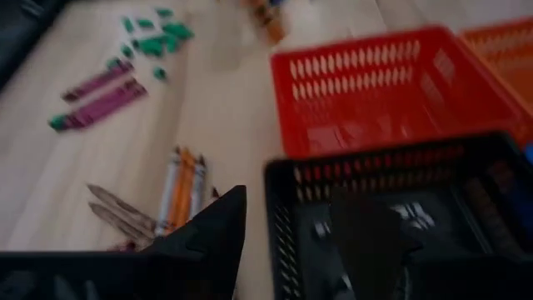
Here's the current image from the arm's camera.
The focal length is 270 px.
Would lining up on the red basket @ [391, 92] mean heading right? (yes/no)
Yes.

Approach-axis distance from fingertips to the red basket @ [391, 92], please. (in metres) No need to be exact.
0.17 m.

As seen by the hand camera, should the hand move up or down to line up on the red basket @ [391, 92]?
Up.

